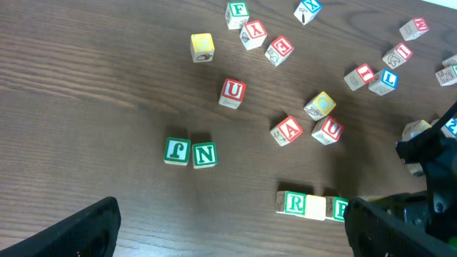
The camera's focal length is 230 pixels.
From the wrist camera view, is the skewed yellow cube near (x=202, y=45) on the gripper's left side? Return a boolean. True
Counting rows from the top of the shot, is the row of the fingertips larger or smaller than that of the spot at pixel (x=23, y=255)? The row number is smaller for the fingertips.
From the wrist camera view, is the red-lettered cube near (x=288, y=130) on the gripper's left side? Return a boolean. False
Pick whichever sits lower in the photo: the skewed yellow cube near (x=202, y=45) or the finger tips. In the photo, the finger tips appear lower than the skewed yellow cube near (x=202, y=45).
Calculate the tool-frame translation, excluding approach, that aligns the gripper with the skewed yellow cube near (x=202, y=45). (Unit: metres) Move 0.041 m to the left and 0.032 m up.
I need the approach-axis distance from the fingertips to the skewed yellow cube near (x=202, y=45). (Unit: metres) 0.290 m in the pointing direction.
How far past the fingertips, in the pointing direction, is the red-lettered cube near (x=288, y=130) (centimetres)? I'd say 22.6 cm.
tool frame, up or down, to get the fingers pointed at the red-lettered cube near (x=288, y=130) To aim directly at the red-lettered cube near (x=288, y=130), the end effector must shift, in its own frame, down.
